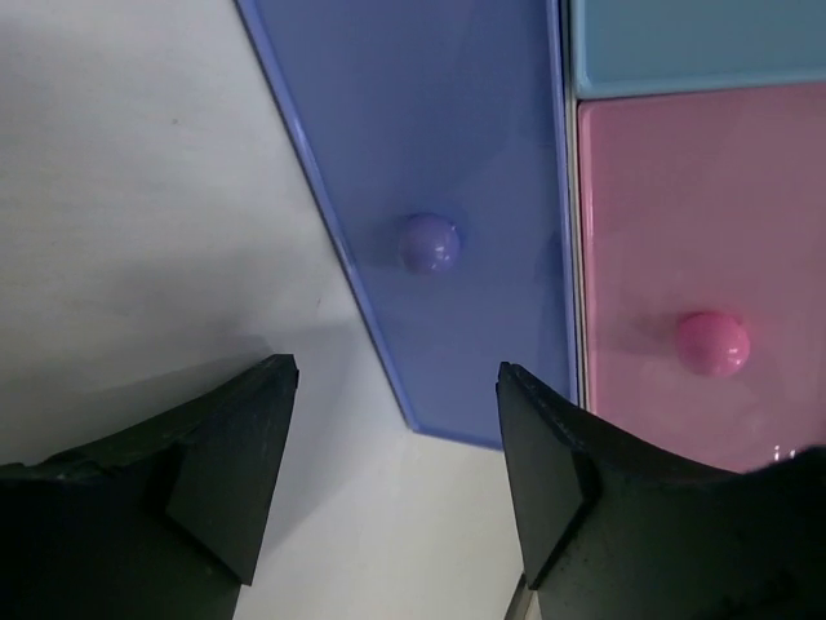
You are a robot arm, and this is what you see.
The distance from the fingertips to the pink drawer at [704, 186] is 9.5 centimetres.
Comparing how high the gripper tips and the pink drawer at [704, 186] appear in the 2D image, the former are lower.
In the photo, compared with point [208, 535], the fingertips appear higher.
